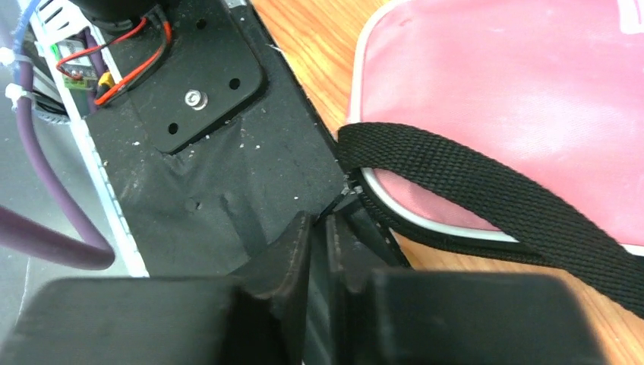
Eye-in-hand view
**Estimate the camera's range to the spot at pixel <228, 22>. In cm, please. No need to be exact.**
About 17 centimetres

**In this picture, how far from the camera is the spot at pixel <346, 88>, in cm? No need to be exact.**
About 16 centimetres

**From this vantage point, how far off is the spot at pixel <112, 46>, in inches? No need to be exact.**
About 7 inches

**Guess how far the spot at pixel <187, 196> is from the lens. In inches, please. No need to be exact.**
About 7 inches

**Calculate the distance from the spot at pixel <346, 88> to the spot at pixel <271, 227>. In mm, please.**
About 76 millimetres

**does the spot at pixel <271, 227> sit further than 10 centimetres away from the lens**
Yes

